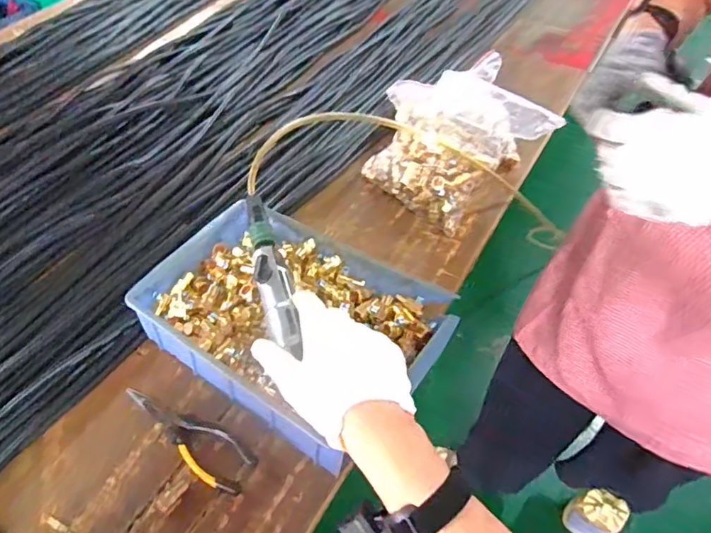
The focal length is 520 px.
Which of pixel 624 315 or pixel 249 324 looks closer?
pixel 249 324

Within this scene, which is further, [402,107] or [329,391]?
[402,107]

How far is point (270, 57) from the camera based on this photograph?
39.88 inches

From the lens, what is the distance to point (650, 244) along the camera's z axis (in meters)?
0.695

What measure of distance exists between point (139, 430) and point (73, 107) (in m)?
0.643

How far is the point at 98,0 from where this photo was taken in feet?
3.894

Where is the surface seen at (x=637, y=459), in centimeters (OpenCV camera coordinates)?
(55.6, 39.3, 116.1)

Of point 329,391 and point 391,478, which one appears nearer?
point 391,478

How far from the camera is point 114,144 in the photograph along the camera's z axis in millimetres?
812

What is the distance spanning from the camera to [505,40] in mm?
1097

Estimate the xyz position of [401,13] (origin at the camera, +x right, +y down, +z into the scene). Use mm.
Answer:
(89, -546, 1178)

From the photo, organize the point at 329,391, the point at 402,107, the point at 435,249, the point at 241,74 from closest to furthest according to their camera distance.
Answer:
the point at 329,391
the point at 435,249
the point at 402,107
the point at 241,74

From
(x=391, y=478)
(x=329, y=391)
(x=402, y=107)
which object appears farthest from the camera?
(x=402, y=107)

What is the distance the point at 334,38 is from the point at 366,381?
2.780ft

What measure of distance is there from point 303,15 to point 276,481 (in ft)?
3.205

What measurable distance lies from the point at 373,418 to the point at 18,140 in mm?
769

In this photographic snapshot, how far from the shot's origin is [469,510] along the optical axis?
41.9cm

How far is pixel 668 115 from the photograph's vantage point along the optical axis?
17.30 inches

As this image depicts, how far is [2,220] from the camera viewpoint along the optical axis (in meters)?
0.670

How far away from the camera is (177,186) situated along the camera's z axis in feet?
2.493

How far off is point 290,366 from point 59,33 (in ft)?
3.320

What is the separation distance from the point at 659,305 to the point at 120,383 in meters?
0.649

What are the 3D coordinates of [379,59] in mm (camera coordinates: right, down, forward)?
(37, -398, 1038)
